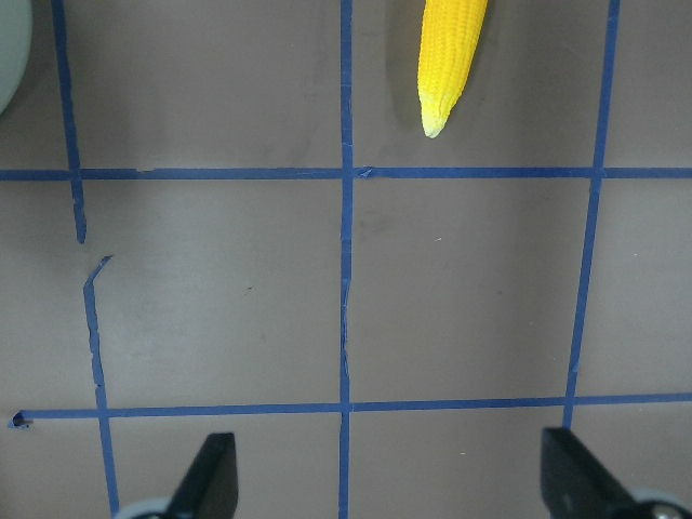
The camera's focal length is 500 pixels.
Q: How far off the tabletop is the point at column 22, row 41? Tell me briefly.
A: Relative to the tabletop, the height of the point at column 22, row 41 is 0.028 m.
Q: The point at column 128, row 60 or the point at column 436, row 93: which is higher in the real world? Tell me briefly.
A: The one that's higher is the point at column 436, row 93.
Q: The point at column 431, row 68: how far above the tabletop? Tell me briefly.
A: Relative to the tabletop, the height of the point at column 431, row 68 is 0.034 m.
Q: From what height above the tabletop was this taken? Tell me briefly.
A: The camera is 0.472 m above the tabletop.
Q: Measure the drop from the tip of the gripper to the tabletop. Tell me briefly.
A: The fingertips are 0.331 m off the tabletop.
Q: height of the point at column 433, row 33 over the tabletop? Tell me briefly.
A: Relative to the tabletop, the height of the point at column 433, row 33 is 0.035 m.
